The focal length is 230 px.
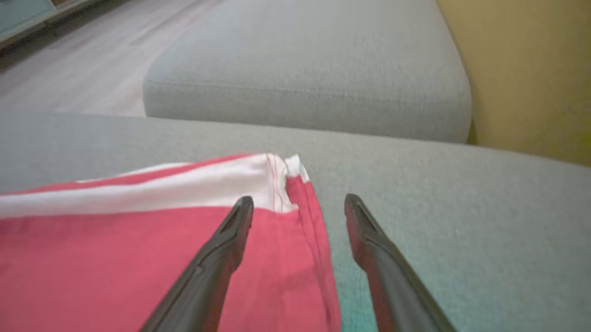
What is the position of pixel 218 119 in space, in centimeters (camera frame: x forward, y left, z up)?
(37.0, 12.7, 10.7)

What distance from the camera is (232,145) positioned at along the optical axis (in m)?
0.204

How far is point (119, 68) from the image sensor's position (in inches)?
46.47

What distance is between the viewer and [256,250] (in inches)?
5.14

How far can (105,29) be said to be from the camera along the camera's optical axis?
1.600 m

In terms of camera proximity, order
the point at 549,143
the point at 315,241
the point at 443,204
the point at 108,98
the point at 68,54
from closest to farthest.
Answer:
the point at 315,241, the point at 443,204, the point at 549,143, the point at 108,98, the point at 68,54

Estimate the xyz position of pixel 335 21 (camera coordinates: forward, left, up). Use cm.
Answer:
(38.5, -6.9, 28.0)

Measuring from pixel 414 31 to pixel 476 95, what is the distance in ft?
0.492

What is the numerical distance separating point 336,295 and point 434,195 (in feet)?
0.331

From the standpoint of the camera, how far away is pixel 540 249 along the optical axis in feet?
0.430

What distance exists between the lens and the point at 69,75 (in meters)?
1.189

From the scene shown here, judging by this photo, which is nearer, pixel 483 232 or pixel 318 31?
pixel 483 232

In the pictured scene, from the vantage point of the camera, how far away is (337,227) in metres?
0.143

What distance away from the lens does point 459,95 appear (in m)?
0.306

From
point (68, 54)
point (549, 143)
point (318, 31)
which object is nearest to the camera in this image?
point (549, 143)

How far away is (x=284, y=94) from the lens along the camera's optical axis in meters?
0.328

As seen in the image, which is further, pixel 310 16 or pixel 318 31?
pixel 310 16

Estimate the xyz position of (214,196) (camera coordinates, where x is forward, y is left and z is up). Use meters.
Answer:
(0.151, 0.054, -0.008)

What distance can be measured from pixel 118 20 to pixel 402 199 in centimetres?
250.4

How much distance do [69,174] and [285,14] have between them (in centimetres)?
42.0

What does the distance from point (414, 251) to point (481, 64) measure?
408 millimetres

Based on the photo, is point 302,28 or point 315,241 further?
point 302,28

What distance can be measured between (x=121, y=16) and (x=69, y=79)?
0.997 meters
